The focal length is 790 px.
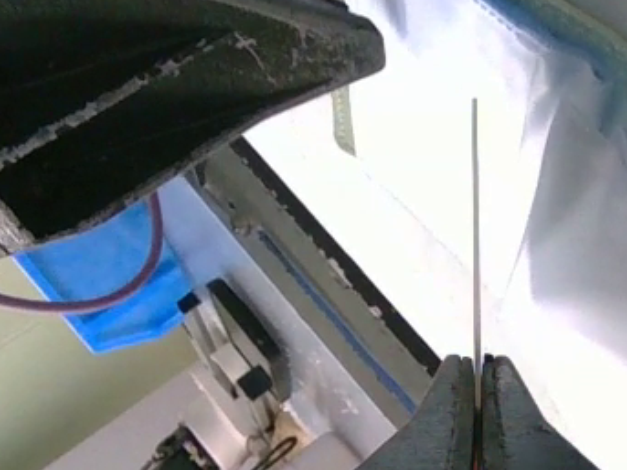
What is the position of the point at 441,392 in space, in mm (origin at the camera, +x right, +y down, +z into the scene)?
(19, 23, 115)

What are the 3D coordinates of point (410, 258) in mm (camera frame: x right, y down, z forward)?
(35, 8, 275)

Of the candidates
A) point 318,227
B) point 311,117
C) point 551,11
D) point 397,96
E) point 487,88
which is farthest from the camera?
point 318,227

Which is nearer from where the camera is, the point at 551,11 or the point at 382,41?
the point at 551,11

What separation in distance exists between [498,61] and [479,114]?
0.018m

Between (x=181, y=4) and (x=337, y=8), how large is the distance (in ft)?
0.100

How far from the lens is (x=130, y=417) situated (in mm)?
2124

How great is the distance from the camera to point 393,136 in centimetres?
21.2

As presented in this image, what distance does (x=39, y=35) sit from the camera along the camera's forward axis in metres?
0.144

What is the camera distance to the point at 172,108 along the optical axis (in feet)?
0.540

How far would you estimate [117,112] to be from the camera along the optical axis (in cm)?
16.1

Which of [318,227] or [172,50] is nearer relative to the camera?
[172,50]

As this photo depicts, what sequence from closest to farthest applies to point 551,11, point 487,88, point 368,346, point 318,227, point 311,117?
point 551,11 → point 487,88 → point 311,117 → point 318,227 → point 368,346

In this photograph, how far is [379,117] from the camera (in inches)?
8.38

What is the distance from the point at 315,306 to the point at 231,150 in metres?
0.094

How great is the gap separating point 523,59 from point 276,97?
5.3 centimetres

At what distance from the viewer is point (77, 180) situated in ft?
0.548

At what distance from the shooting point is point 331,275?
1.220ft

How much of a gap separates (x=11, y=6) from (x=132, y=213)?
60.9cm

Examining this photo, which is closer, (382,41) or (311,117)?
(382,41)

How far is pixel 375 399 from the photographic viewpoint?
1.454ft

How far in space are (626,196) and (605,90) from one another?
0.019 metres

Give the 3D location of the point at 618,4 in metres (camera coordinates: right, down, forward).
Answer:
(0.050, -0.038, 0.123)
